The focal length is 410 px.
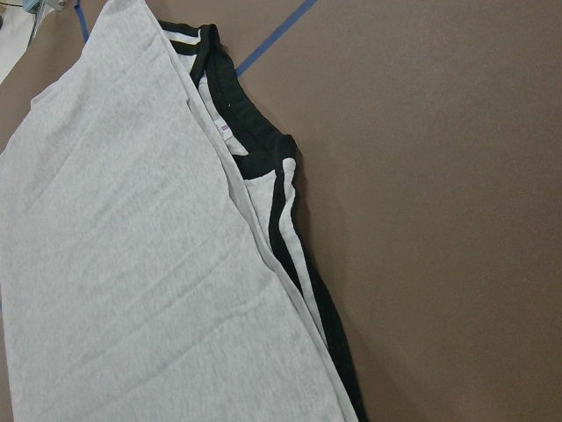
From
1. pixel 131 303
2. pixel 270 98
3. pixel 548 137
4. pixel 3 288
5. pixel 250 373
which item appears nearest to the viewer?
pixel 548 137

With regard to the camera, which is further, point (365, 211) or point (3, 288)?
point (3, 288)

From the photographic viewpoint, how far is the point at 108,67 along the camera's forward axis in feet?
1.481

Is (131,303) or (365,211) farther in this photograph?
(131,303)

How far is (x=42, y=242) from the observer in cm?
45.2

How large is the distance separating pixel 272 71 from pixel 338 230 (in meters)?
0.152

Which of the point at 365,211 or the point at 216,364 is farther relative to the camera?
the point at 216,364

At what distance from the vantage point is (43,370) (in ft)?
1.278

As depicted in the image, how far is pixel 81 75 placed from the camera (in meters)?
0.476

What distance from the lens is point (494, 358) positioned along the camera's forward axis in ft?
0.643

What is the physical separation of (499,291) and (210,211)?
21.1cm

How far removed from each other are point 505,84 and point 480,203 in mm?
70

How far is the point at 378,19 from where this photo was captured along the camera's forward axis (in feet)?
0.947

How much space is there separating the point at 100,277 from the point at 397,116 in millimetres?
298

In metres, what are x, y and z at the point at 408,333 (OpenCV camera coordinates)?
(0.069, 0.067, 0.220)

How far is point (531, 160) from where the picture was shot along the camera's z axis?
21.1 centimetres

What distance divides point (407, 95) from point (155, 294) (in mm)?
244

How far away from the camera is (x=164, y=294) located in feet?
1.079

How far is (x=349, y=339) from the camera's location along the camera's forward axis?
237 millimetres

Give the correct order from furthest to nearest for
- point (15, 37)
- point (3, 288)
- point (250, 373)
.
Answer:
point (15, 37)
point (3, 288)
point (250, 373)

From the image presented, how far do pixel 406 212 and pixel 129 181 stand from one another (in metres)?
0.271

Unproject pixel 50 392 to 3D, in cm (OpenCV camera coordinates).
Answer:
(-21.5, 16.9, 37.5)

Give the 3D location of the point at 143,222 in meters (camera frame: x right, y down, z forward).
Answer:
(-0.125, 0.012, 0.367)
